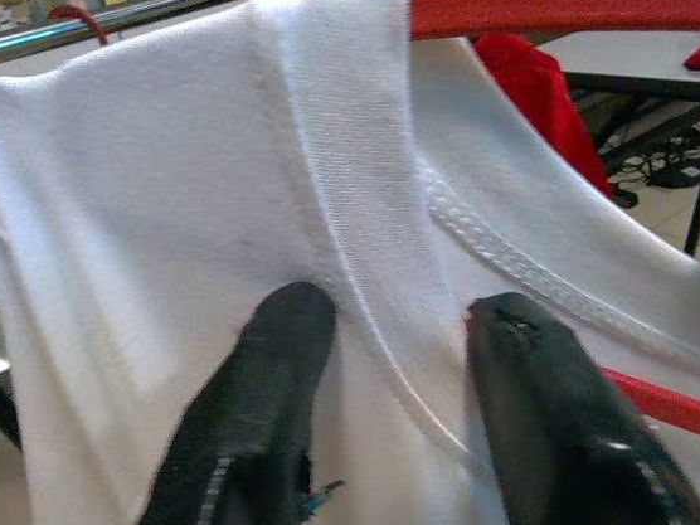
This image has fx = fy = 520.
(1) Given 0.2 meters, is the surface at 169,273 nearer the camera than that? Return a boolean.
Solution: true
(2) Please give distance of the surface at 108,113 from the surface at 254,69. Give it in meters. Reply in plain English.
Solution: Measured in 3D, the distance from the surface at 108,113 to the surface at 254,69 is 0.038 meters.
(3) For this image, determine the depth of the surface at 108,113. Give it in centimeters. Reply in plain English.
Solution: Seen from the camera, the surface at 108,113 lies at a depth of 10.6 centimeters.
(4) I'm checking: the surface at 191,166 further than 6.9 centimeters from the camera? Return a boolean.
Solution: true
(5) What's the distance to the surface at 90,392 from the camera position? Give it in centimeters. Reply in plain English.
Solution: Relative to the camera, the surface at 90,392 sits at a depth of 11.5 centimeters.
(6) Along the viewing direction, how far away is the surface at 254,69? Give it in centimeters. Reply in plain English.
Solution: The depth of the surface at 254,69 is 8.8 centimeters.
